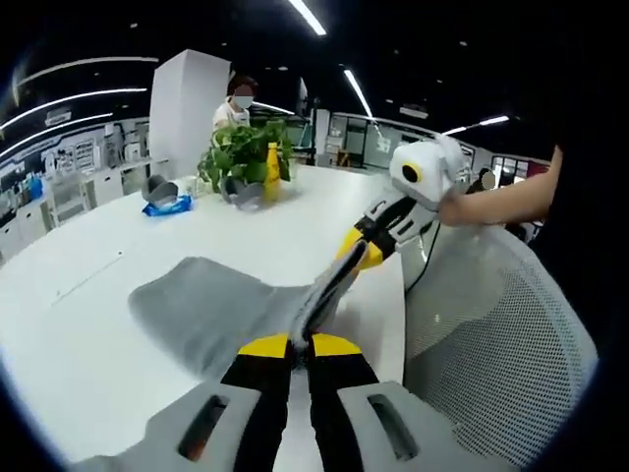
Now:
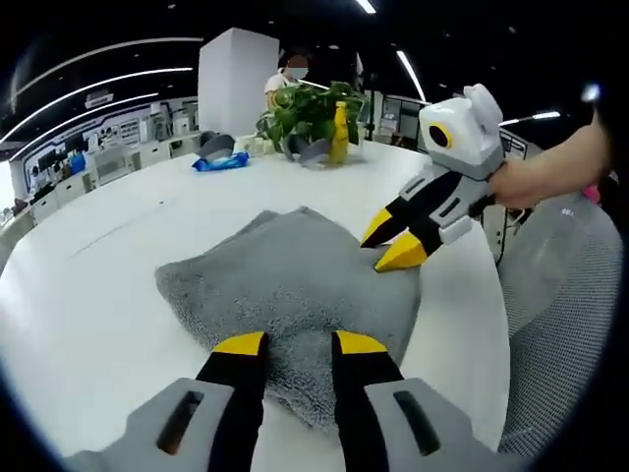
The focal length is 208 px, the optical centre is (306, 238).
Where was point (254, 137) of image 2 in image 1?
[195, 178]
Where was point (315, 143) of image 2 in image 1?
[250, 185]
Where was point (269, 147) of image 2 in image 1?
[210, 187]
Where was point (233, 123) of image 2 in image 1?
[182, 149]
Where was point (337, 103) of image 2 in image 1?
[269, 145]
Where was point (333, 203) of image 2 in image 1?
[259, 249]
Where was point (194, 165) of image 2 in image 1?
[144, 210]
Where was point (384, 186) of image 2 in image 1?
[309, 224]
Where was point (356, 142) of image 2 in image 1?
[288, 179]
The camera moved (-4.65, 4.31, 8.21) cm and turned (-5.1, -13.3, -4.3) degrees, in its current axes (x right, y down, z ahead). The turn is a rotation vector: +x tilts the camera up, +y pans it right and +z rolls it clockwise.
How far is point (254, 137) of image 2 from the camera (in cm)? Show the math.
Match in image 1: (195, 178)
Lens distortion: too large to triangulate
Estimated depth ≈ 66.8 cm
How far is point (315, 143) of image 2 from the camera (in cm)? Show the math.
Match in image 1: (250, 185)
Lens distortion: too large to triangulate
Estimated depth ≈ 52.4 cm
